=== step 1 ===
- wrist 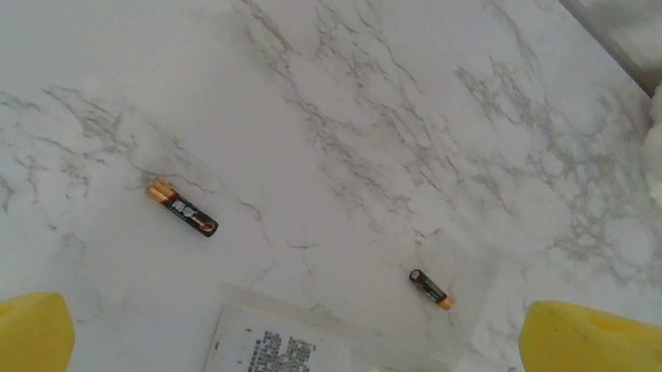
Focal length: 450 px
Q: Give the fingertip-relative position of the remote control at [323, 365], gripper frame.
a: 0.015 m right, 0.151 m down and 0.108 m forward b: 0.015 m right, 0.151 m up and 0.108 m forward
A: a
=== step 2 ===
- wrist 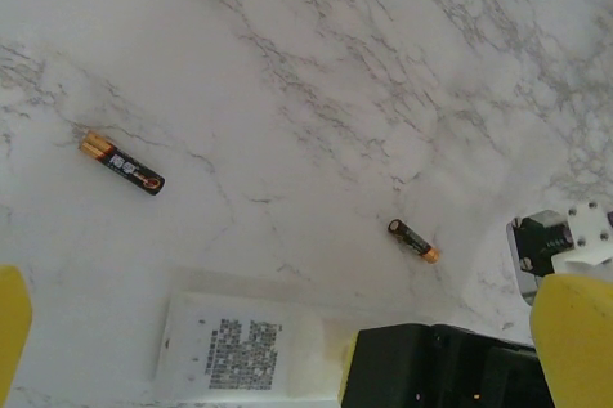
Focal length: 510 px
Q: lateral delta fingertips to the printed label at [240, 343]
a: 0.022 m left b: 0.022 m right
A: a
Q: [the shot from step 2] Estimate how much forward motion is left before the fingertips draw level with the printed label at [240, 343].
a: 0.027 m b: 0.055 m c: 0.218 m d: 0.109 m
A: d
